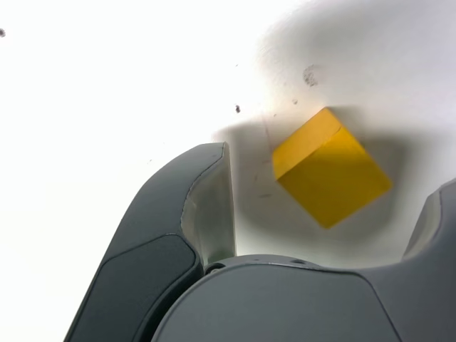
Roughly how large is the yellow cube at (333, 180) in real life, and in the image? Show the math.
Real size: about 5.3 cm
Edge pixels: (293, 133), (359, 209)
Size in pixels = sqrt((359 - 293)^2 + (209 - 133)^2) = 101 px
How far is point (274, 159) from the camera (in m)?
0.16
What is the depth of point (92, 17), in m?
0.15
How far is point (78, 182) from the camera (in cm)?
19.4
